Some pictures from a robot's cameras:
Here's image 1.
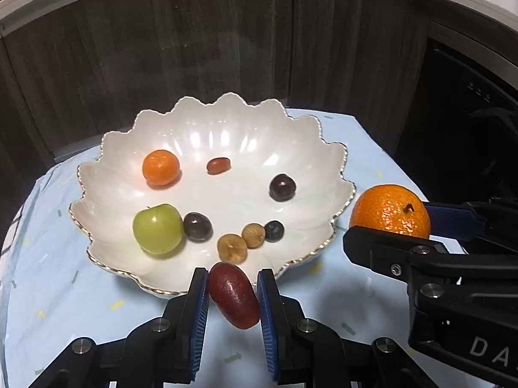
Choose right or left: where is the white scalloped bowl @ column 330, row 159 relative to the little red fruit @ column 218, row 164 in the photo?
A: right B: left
A
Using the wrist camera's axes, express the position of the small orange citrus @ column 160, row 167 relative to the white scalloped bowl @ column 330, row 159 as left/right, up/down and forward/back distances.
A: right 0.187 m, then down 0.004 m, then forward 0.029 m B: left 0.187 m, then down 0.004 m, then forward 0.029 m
B
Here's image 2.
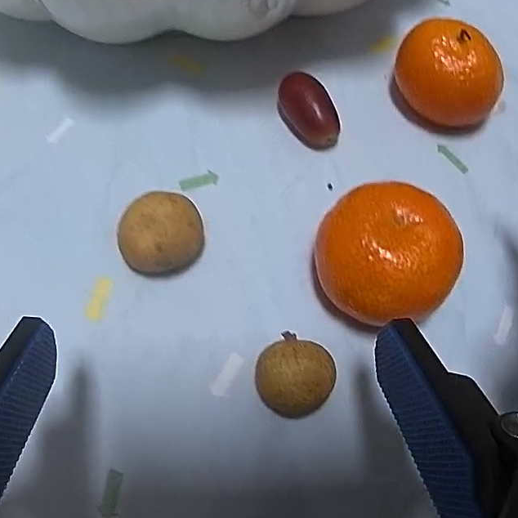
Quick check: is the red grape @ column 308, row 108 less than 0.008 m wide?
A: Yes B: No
B
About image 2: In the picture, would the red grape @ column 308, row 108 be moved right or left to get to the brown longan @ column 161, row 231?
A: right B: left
B
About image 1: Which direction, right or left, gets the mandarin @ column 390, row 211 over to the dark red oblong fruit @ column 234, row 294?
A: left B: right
A
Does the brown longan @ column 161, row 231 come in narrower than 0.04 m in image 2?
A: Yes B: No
A
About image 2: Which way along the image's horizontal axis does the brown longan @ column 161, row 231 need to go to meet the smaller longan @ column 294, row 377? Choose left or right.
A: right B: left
A
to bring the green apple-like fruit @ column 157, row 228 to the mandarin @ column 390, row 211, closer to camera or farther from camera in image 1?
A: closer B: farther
A
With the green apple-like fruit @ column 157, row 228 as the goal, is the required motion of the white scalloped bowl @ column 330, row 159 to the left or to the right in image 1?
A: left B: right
A
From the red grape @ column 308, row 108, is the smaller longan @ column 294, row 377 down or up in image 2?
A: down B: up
A
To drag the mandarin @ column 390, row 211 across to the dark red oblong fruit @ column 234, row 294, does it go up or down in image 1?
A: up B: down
B
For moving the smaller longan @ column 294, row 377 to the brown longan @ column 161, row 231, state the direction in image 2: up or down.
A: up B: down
A
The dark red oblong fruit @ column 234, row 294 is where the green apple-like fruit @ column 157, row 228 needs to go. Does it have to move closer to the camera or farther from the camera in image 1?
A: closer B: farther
A
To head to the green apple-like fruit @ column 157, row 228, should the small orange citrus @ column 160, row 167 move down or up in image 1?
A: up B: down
B
